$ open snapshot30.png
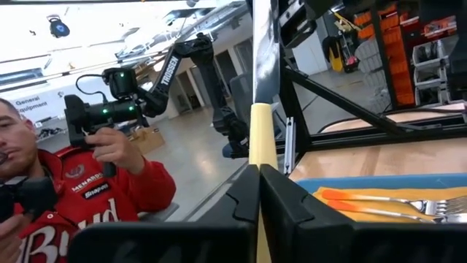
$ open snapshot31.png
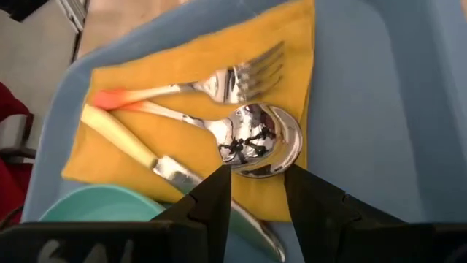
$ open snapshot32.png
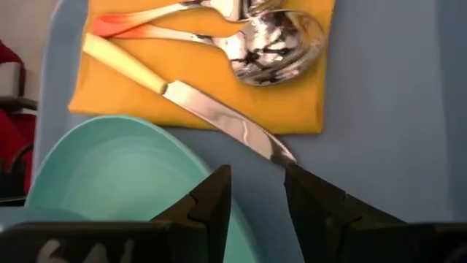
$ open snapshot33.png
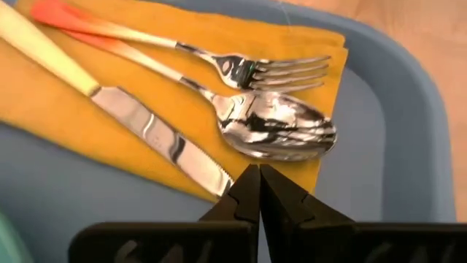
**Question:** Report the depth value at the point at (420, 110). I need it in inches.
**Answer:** ~5.0 inches

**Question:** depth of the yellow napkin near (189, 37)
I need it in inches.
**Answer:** ~6.1 inches

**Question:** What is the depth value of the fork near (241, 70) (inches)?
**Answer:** ~5.5 inches

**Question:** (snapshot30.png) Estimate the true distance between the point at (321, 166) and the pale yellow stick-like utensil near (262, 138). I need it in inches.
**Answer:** ~19.5 inches

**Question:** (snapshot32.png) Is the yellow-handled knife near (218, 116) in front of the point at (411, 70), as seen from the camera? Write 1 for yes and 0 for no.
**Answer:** 0

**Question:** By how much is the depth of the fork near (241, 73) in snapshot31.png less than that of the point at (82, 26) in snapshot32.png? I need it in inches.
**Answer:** 4.0 inches

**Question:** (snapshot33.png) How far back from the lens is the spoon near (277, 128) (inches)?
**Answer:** ~4.7 inches

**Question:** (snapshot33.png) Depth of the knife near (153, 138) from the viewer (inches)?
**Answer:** ~4.8 inches

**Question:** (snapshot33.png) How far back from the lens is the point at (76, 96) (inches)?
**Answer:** ~5.2 inches

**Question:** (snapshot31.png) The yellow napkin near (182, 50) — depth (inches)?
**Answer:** ~7.2 inches

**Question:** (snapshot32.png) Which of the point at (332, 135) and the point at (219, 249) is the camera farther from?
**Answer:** the point at (332, 135)

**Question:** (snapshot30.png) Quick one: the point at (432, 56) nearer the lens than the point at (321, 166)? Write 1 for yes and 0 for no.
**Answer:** 0

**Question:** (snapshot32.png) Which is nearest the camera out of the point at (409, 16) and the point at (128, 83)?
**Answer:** the point at (409, 16)

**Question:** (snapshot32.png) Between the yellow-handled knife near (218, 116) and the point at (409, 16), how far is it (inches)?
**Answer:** ~4.3 inches

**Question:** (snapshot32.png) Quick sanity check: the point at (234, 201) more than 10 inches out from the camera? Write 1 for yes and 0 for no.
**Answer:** 0

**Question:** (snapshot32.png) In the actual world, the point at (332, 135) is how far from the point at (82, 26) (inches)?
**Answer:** ~10.7 inches

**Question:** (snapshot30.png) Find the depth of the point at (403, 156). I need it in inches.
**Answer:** ~18.5 inches

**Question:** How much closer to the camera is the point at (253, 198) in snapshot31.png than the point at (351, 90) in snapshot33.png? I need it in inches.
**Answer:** 0.8 inches

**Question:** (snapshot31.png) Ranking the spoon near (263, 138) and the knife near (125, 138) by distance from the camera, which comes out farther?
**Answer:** the knife

